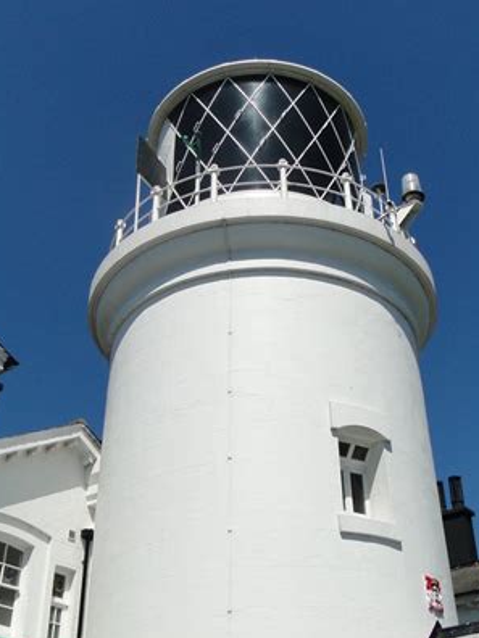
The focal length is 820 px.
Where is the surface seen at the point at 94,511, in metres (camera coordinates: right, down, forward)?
(-2.28, 3.02, 12.86)

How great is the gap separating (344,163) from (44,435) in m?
7.05

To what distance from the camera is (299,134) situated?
14.2 m

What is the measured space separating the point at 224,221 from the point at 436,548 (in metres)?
5.54

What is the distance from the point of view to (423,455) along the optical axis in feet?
39.7

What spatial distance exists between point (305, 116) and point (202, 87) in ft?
6.68

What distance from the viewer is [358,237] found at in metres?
12.4

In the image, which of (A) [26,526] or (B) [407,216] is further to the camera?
(B) [407,216]

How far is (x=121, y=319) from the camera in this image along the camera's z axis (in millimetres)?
13300

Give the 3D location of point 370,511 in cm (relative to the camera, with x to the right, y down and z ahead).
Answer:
(176, 259, 1106)

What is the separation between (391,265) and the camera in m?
12.7

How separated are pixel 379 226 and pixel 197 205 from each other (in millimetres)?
2826

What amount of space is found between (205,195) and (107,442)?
14.5ft

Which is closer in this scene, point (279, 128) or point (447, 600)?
point (447, 600)

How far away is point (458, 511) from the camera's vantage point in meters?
20.7

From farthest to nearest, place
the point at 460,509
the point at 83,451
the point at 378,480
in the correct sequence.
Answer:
the point at 460,509
the point at 83,451
the point at 378,480

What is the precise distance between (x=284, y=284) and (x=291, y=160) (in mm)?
2905

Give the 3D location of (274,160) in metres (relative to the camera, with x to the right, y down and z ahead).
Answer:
(0.60, -2.69, 13.84)

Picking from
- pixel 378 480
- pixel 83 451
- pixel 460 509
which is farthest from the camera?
pixel 460 509

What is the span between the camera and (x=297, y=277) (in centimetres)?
1203

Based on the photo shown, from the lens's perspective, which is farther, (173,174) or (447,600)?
(173,174)

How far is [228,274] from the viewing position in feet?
39.6

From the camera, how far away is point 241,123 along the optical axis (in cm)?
1421
